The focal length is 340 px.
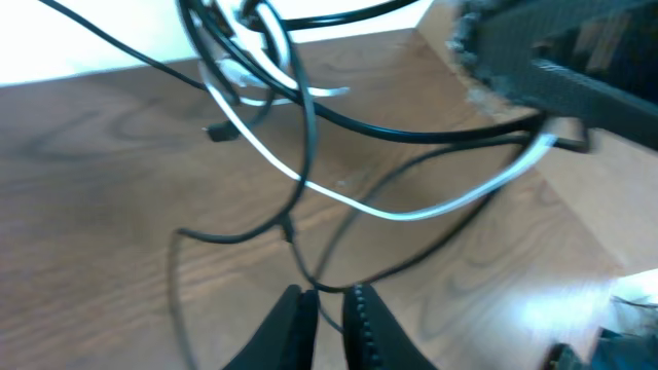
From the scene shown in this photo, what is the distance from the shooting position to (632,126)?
0.082 metres

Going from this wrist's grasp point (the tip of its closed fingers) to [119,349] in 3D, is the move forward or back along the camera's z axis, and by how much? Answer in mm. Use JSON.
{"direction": "forward", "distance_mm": 238}

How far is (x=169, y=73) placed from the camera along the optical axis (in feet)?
1.703

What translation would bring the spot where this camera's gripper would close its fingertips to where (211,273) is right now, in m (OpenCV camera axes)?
(-0.145, 0.073, 0.308)

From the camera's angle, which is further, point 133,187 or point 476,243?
point 476,243

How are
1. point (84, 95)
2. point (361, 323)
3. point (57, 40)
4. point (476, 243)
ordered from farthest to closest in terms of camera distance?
point (476, 243)
point (84, 95)
point (57, 40)
point (361, 323)

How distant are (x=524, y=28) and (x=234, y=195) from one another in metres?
0.433

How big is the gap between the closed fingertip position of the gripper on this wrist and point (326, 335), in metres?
0.364

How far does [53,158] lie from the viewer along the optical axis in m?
0.393

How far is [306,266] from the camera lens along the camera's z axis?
0.458 meters

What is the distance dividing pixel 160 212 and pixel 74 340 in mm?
155

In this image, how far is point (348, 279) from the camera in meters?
0.474

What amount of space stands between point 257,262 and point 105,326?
0.171 m

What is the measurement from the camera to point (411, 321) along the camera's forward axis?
48.3 centimetres

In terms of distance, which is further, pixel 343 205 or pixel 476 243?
pixel 476 243

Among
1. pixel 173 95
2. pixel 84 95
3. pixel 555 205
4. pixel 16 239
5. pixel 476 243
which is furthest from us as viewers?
pixel 555 205

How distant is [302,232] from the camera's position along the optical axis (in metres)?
0.481

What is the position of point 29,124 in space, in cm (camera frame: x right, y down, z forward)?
(-36.6, -7.3, 40.0)

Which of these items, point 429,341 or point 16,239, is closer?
point 16,239

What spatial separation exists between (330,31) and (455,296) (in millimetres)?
583

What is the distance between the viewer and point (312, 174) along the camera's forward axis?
1.766ft

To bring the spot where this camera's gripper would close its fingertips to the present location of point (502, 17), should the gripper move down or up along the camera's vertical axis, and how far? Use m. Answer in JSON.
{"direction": "up", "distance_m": 0.071}

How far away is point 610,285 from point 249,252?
0.782 meters

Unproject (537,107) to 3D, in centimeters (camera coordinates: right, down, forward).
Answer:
(5.3, -2.0, 8.5)

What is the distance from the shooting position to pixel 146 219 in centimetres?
40.3

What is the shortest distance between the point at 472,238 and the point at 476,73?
23.35 inches

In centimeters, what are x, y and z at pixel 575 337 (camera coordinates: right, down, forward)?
(44.3, 27.7, 60.1)
